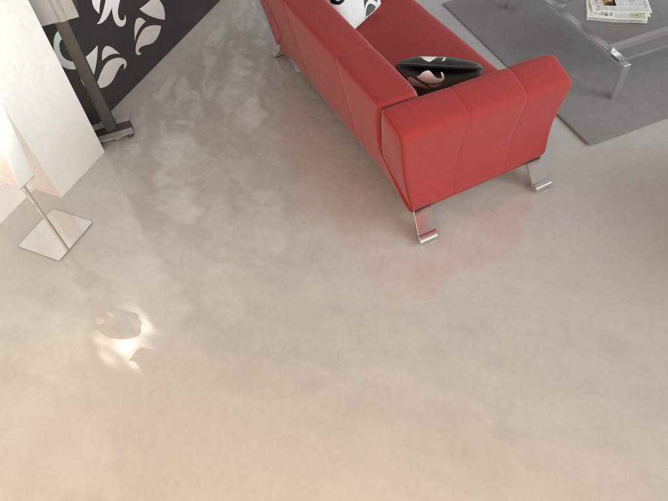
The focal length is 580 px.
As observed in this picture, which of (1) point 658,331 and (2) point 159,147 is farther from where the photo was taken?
(2) point 159,147

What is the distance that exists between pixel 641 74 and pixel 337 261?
7.63 feet

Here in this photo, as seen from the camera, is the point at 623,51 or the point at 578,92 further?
the point at 578,92

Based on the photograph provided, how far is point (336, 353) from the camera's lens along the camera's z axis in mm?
2556

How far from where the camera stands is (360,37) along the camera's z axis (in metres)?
2.76

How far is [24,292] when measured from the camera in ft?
9.42

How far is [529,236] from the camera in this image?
9.46 feet

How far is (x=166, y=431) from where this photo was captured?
2386mm

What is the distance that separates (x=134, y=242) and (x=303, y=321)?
3.41ft

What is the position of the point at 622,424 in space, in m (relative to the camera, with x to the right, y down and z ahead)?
(1.14, 0.69, 2.28)

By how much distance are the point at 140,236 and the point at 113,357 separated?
27.8 inches

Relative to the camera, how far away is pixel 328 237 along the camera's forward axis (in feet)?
9.72

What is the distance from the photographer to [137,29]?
12.2 ft

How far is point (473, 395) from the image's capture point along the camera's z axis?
240 centimetres

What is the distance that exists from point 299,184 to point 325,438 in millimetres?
1437

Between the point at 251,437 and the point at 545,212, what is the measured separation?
1818 mm

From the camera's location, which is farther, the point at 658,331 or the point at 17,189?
the point at 17,189

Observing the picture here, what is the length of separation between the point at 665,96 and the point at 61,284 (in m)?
3.55

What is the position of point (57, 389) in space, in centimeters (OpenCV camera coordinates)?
(-121, 61, 253)

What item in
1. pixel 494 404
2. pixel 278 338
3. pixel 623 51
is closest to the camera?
pixel 494 404

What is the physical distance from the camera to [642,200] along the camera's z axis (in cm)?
298

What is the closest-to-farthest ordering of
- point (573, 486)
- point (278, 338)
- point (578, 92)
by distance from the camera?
point (573, 486) → point (278, 338) → point (578, 92)

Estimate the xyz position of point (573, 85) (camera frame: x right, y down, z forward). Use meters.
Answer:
(1.48, -1.02, 3.57)
